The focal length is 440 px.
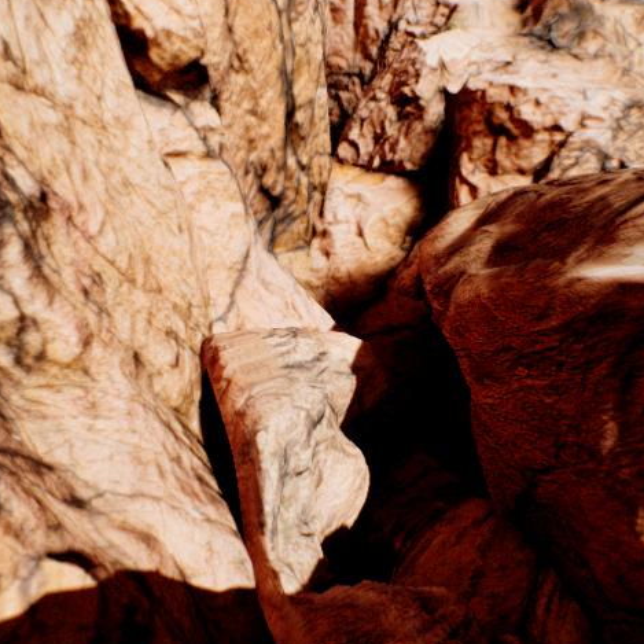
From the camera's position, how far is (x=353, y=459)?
14.2m

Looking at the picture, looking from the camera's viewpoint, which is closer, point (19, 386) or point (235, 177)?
point (19, 386)

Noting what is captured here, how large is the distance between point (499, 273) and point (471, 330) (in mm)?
1860

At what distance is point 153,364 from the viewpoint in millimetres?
12198

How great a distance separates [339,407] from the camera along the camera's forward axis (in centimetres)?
1609

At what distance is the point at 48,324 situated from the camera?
9.36 metres

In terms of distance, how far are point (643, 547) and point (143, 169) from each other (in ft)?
55.7

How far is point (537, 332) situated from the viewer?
1115cm

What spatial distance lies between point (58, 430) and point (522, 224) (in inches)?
595

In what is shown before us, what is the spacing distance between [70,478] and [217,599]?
3811 millimetres

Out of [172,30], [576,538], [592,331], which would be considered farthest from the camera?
[172,30]

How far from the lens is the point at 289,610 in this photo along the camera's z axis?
8.61 m

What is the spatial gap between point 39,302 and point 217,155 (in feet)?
40.1

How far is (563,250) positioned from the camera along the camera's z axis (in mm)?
11560

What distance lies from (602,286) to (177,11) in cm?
1755

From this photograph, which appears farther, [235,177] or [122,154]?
[235,177]

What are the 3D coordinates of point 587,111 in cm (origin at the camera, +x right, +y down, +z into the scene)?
(1550, -1229, 2628)

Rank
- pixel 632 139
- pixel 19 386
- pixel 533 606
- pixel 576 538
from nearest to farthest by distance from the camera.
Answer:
pixel 19 386 → pixel 576 538 → pixel 533 606 → pixel 632 139

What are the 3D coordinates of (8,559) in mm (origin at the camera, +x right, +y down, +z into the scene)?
(-4297, 3259, 5886)

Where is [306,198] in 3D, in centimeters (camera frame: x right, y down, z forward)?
(-106, -841, 3023)

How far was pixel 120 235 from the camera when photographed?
1238 centimetres

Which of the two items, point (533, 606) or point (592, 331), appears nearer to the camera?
point (592, 331)

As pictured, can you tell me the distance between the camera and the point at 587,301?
10.2 metres
